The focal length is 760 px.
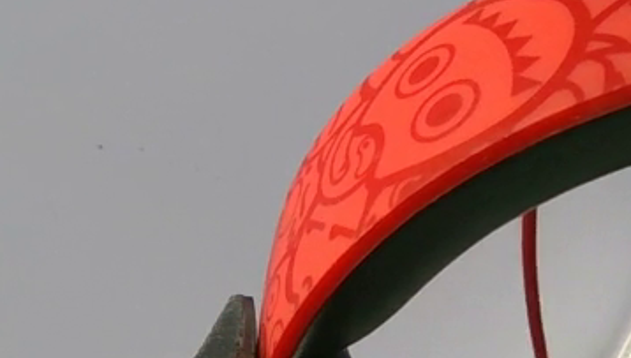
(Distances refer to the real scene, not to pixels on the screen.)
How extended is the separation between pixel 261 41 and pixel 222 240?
0.163m

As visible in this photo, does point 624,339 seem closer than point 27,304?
No

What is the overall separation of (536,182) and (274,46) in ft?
1.812

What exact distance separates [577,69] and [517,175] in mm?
13

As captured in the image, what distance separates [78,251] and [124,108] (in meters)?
0.114

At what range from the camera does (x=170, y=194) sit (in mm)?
596

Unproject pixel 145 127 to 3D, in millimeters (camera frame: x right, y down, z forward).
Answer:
(-131, -39, 592)

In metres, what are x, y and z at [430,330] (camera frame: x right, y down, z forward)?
(0.104, 0.137, 0.681)

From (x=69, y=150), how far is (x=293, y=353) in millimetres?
506

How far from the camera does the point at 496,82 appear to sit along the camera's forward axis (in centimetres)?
8.9

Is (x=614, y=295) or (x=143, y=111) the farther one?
(x=614, y=295)

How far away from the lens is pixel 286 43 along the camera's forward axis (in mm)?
632

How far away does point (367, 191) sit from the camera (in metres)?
0.096

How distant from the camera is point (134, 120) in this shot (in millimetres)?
589

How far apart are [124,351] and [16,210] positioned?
134 millimetres

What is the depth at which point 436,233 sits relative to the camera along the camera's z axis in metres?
0.093

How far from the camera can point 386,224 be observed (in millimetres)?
91

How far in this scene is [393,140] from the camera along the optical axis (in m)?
0.098

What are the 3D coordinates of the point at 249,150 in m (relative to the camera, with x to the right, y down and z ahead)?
(-0.053, -0.022, 0.618)

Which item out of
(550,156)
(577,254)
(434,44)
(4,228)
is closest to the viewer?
(550,156)

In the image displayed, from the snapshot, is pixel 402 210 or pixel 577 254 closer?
pixel 402 210

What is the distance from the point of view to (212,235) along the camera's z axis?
0.608 m

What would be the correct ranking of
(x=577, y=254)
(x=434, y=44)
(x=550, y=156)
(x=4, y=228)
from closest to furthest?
(x=550, y=156)
(x=434, y=44)
(x=4, y=228)
(x=577, y=254)
